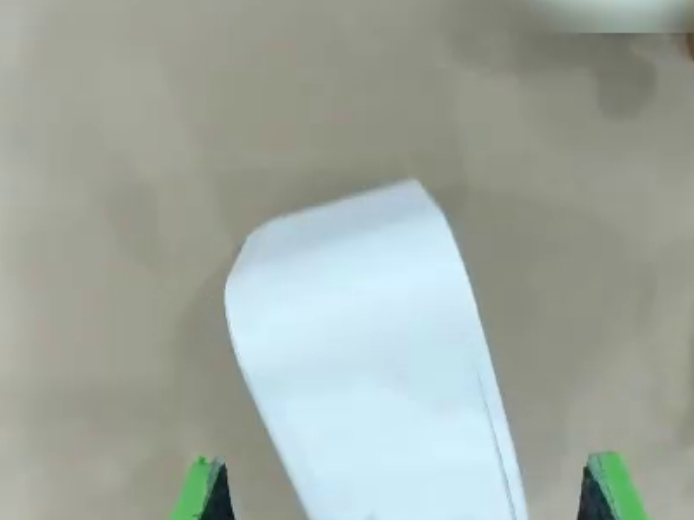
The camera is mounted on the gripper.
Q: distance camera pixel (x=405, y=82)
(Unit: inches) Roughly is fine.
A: 7 inches
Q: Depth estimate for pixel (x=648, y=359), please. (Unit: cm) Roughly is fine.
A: 20 centimeters
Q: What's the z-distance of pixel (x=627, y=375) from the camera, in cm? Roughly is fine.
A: 20 centimeters
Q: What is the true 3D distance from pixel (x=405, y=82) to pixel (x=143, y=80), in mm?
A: 74 millimeters
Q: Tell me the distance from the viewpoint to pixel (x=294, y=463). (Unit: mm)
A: 122 millimeters
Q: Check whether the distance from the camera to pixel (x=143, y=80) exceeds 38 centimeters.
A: no
